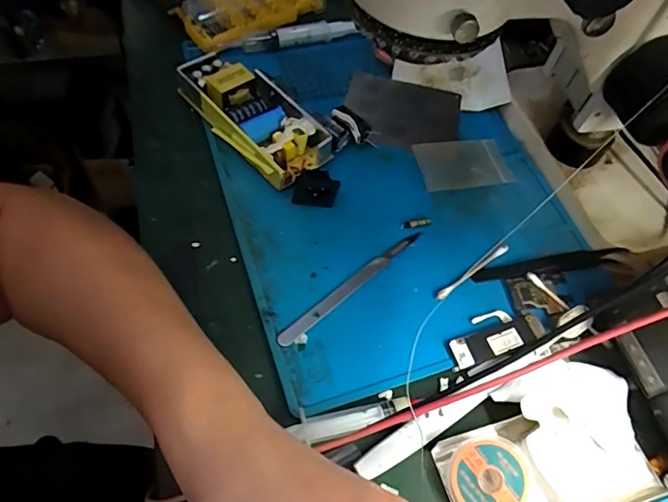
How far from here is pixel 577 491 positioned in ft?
0.91

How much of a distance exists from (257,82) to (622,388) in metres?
0.33

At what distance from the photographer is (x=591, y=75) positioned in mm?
291

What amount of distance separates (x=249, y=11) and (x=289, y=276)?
249 mm

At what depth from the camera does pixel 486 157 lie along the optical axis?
405 mm

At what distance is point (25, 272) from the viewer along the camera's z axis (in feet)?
0.87

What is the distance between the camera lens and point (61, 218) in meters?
0.29

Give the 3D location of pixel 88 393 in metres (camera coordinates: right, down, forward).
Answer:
(-0.466, 0.271, 0.940)

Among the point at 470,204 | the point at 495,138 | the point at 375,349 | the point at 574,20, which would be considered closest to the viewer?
the point at 574,20

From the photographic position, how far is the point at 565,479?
280 millimetres

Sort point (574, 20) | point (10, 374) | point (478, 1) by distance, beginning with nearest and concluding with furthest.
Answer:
point (478, 1) → point (574, 20) → point (10, 374)

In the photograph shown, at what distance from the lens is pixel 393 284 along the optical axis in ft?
1.12

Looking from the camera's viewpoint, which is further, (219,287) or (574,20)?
(219,287)

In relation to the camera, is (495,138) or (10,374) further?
(10,374)

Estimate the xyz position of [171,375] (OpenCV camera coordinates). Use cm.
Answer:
(-7.4, 5.7, 22.5)

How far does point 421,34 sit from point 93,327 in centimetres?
21.3

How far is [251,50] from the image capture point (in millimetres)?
430

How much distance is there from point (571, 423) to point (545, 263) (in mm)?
111

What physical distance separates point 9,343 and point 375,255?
2.800 feet

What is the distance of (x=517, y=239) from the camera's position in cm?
36.4

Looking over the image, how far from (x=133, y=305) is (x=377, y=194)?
196 mm

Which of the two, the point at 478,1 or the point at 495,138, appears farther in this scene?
the point at 495,138

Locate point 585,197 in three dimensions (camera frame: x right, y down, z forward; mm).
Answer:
(190, -41, 375)
